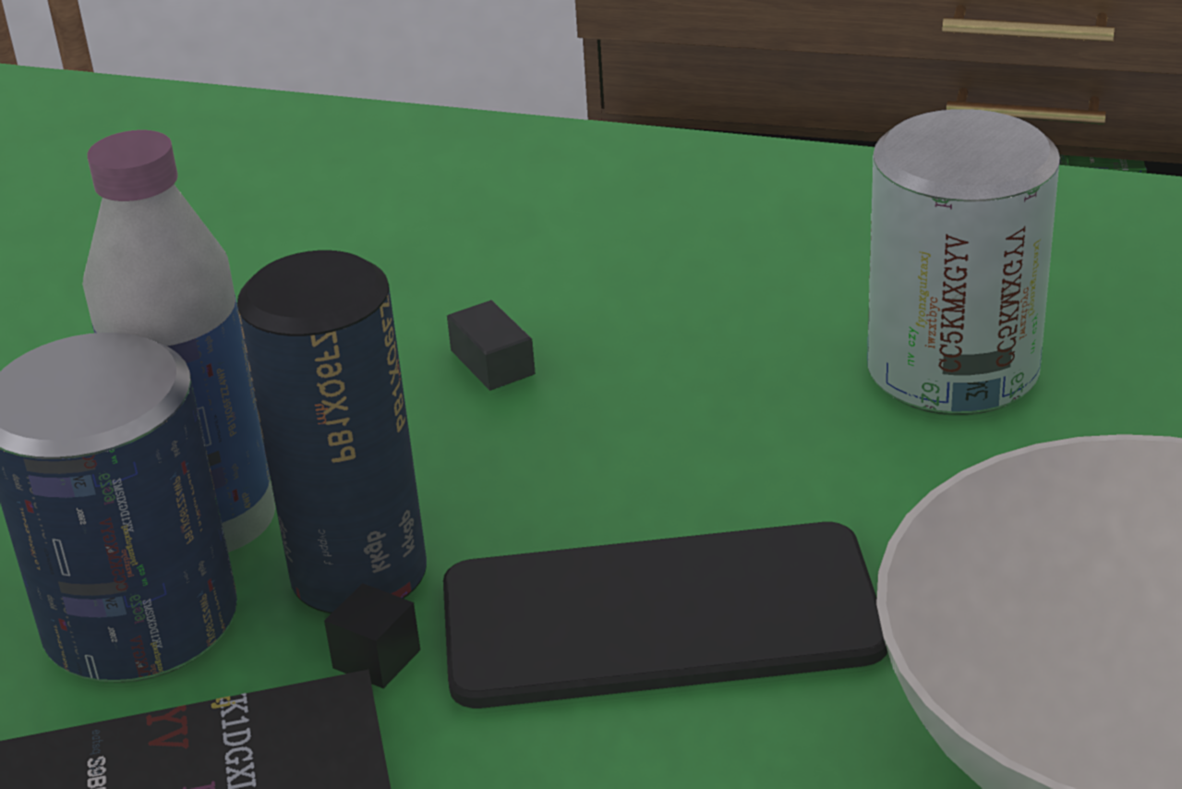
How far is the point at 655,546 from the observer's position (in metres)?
0.736

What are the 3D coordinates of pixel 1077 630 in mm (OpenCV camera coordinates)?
(174, 84, 683)

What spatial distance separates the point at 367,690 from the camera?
67.6 cm

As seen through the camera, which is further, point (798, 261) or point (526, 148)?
point (526, 148)

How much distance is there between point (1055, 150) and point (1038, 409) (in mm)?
111

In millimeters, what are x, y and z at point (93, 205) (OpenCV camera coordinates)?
(-261, -99, 1006)

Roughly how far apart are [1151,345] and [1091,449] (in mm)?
178

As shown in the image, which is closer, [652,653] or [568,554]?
[652,653]

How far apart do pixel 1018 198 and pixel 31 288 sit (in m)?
0.481

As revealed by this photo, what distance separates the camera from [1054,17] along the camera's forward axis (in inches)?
57.88

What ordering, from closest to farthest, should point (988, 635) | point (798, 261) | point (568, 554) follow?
point (988, 635) < point (568, 554) < point (798, 261)

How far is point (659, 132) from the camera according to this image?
103.8cm

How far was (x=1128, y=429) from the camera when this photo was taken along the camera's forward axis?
0.794 meters

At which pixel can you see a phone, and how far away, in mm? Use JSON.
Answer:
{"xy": [658, 614], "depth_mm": 703}

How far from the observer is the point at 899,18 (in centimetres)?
150.4

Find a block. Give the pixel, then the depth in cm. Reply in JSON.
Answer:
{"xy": [373, 634], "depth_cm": 68.1}

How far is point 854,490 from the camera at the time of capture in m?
0.771

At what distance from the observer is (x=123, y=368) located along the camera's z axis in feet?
2.209

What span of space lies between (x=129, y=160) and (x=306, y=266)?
7.3cm
